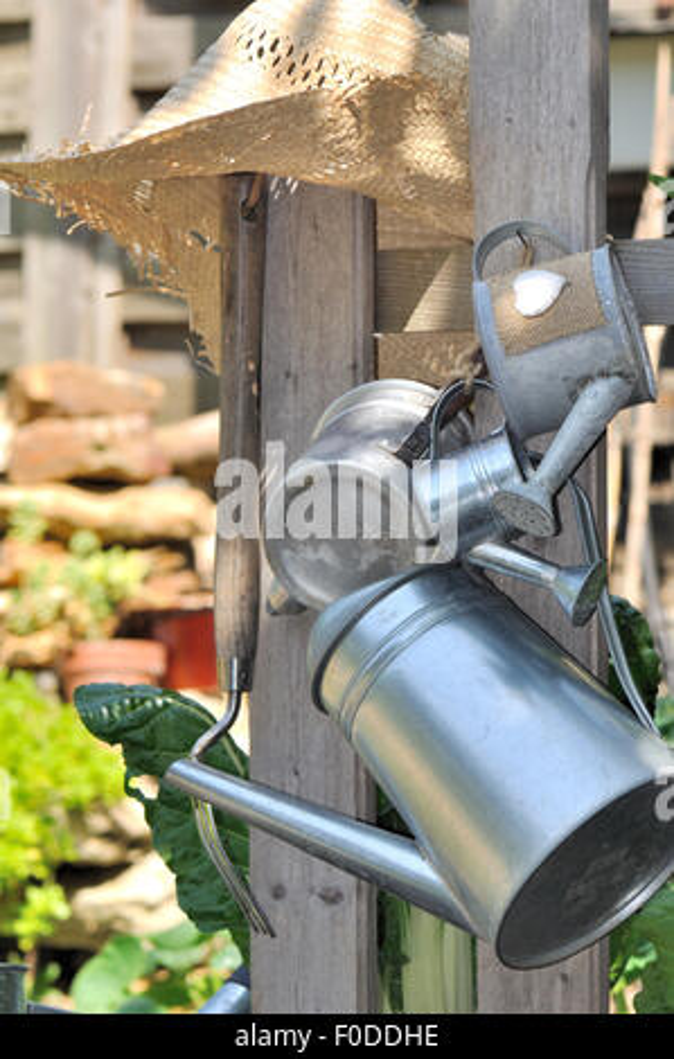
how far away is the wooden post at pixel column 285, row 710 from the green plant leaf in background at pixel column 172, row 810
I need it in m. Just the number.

0.25

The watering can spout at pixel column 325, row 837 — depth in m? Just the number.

1.22

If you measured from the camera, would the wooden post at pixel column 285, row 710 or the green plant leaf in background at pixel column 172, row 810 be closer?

wooden post

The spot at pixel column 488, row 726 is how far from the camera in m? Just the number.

1.12

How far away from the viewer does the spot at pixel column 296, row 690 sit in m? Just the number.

1.36

